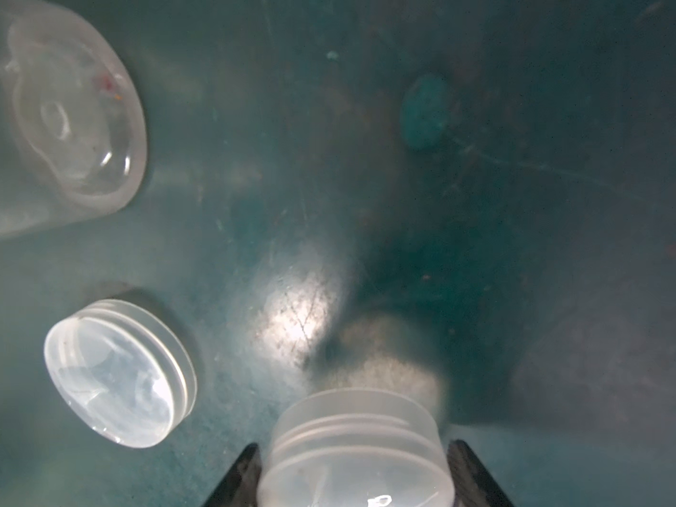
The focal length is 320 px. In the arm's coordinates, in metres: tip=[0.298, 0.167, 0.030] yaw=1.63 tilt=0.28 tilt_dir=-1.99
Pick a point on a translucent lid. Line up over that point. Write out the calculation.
Translucent lid: pixel (356, 477)
Going straight down, the gripper lands at: (353, 462)
Offset right in the picture ≈ 0.004 m
Offset up in the picture ≈ 0.012 m (measured in the arm's xy plane; from this camera angle, the point appears below the landing spot)
Picture right, in the arm's axes = (cos(yaw), sin(yaw)) = (cos(1.63), sin(1.63)) = (-0.059, 0.998)
Picture up, in the arm's axes = (-sin(yaw), cos(yaw)) = (-0.998, -0.059)
Move = offset right * picture right + offset up * picture up = 0.004 * (-0.059, 0.998) + 0.012 * (-0.998, -0.059) = (-0.012, 0.003) m
New position = tip + move = (0.298, 0.167) + (-0.012, 0.003) = (0.286, 0.170) m
Length of the move = sqrt((-0.012)^2 + 0.003^2) = 0.012 m
Lined up already (within 0.02 m)? 0.012 < 0.02, so yes
